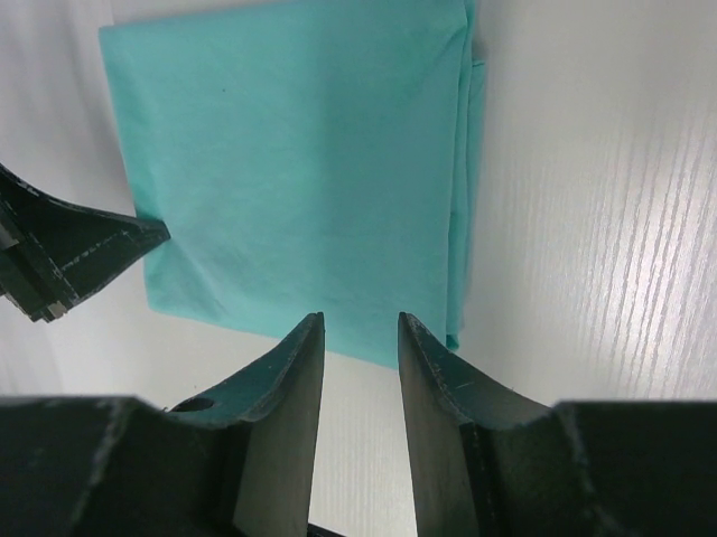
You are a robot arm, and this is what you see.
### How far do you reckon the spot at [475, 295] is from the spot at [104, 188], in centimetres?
Roughly 30.6 cm

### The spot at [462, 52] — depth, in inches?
Roughly 8.2 in

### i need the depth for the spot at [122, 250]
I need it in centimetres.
Roughly 30.0 cm

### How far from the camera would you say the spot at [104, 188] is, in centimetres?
Roughly 35.6 cm

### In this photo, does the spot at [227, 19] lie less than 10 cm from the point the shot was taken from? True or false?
False

